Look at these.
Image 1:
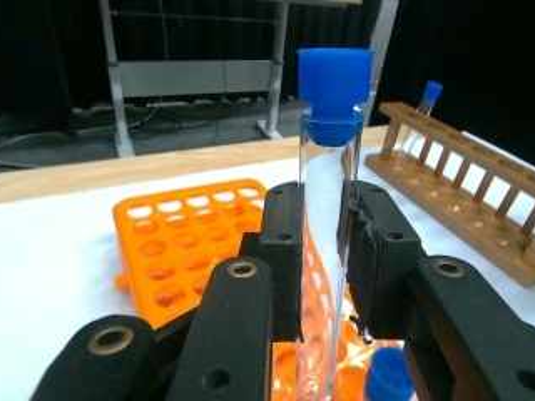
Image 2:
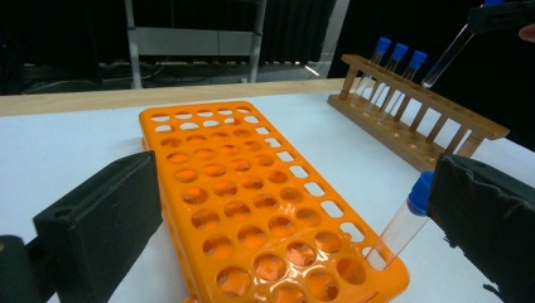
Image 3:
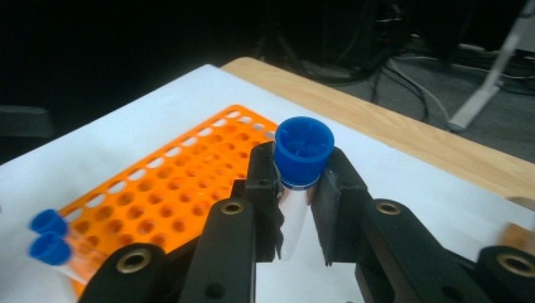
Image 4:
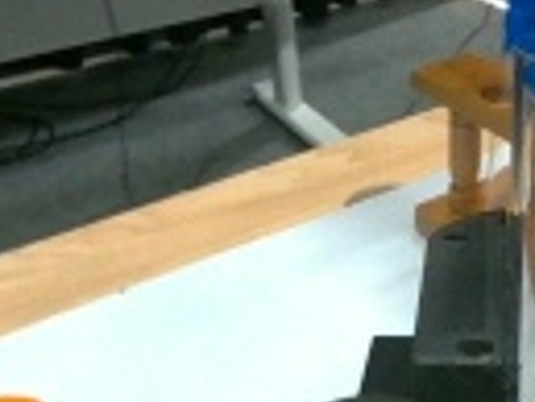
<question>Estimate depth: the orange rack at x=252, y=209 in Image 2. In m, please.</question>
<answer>approx. 0.19m</answer>
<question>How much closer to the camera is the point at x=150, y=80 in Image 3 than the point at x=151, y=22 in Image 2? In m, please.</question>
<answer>0.60m</answer>
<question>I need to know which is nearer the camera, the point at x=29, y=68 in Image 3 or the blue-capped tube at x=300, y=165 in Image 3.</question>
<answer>the blue-capped tube at x=300, y=165 in Image 3</answer>
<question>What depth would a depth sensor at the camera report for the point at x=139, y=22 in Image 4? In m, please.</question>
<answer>approx. 1.83m</answer>
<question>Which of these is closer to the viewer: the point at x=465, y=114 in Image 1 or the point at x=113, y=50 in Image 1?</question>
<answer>the point at x=465, y=114 in Image 1</answer>
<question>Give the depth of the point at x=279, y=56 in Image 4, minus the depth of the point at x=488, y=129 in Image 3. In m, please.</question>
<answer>0.69m</answer>
